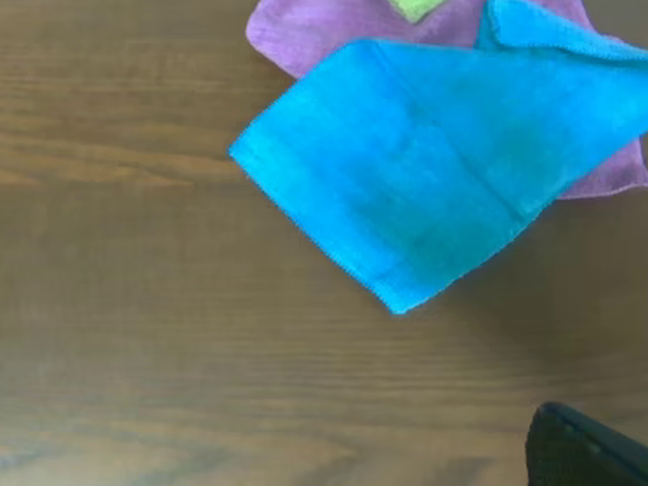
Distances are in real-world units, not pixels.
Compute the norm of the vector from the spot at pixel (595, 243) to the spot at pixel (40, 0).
18.0 inches.
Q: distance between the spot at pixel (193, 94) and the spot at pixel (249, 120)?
1.9 inches.
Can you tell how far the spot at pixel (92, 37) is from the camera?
16.6 inches.
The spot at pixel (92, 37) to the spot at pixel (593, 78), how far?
14.3 inches.
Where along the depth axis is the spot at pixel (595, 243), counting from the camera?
16.4 inches.
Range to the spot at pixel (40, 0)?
16.8 inches.
